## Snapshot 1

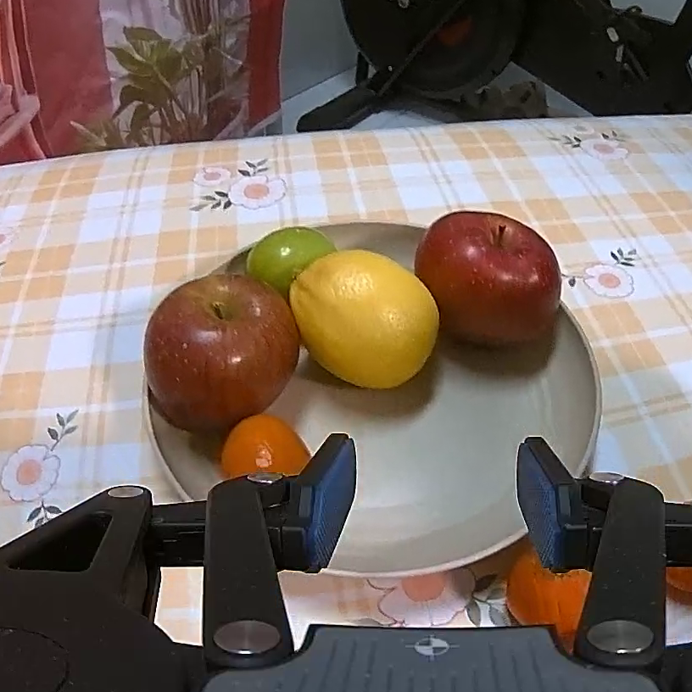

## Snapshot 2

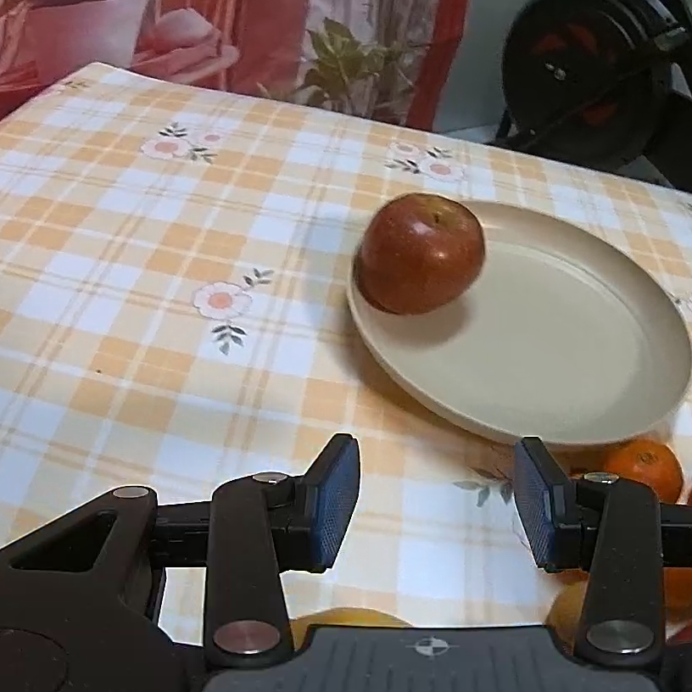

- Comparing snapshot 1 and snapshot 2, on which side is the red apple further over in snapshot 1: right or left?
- Left.
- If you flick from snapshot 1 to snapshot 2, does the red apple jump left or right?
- Right.
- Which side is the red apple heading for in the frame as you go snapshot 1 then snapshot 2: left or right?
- Right.
